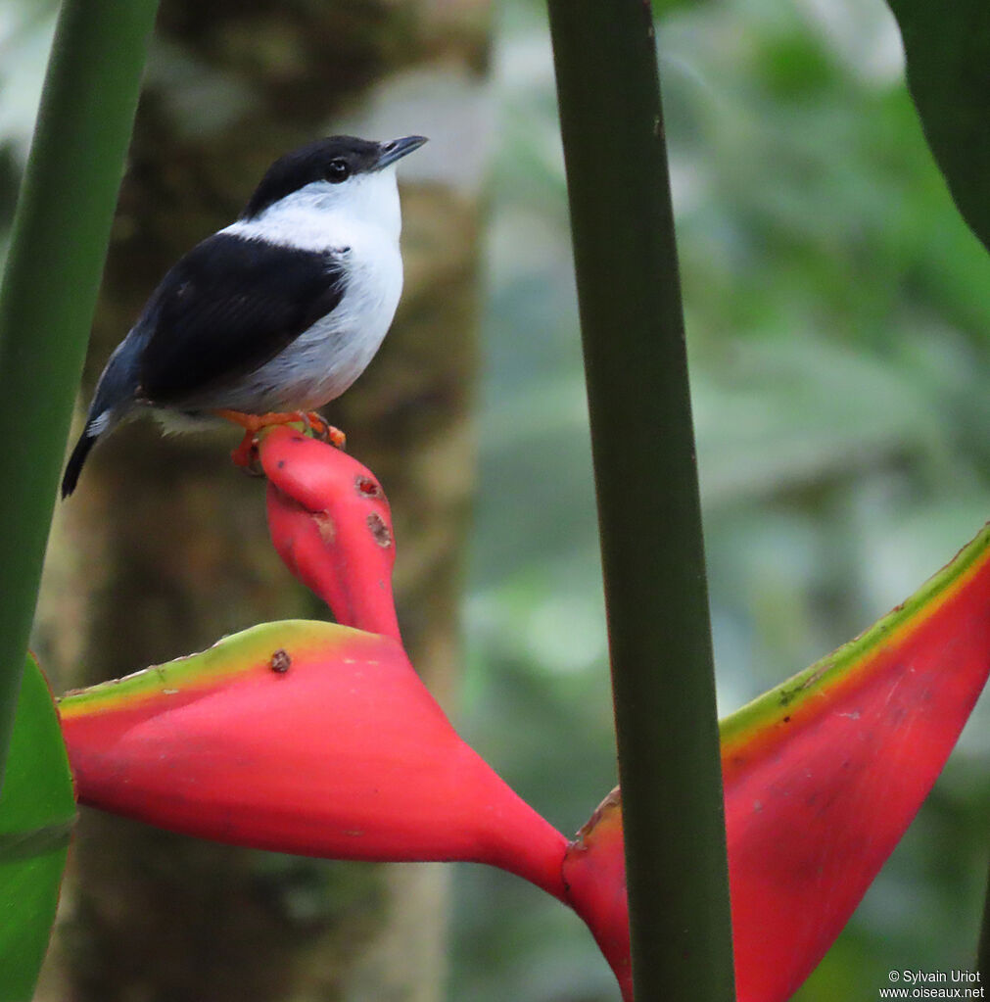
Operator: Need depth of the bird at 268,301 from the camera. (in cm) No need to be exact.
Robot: 40 centimetres
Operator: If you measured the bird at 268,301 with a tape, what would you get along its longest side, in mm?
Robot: 98 millimetres
